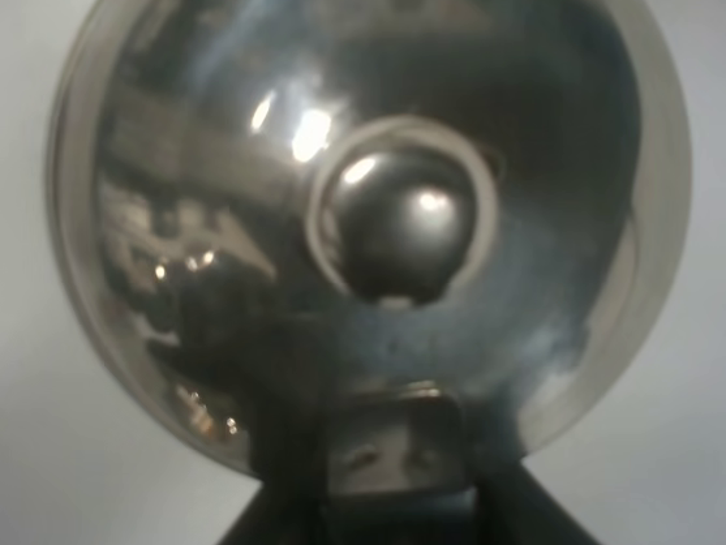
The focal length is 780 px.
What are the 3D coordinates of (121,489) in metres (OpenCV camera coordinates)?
(-0.081, 0.073, 0.264)

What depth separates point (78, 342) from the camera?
22.8 cm

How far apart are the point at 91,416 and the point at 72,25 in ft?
0.386

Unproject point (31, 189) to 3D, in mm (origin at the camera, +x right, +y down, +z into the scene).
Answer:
(-83, -21, 198)

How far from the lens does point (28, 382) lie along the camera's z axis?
221 mm

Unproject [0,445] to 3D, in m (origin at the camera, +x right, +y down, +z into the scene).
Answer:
(-0.103, 0.049, 0.224)

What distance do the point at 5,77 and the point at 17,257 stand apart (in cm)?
4.7

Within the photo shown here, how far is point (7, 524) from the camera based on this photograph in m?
0.237

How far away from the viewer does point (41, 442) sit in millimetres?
233

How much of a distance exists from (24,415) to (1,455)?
1.3 cm

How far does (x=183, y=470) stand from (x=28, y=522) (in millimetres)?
55

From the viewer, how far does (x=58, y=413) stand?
233 mm

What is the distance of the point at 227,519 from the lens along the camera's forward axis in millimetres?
311

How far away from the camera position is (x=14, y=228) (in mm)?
200

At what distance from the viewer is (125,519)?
27.2cm

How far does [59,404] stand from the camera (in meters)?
0.232

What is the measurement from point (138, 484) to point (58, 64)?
0.146m
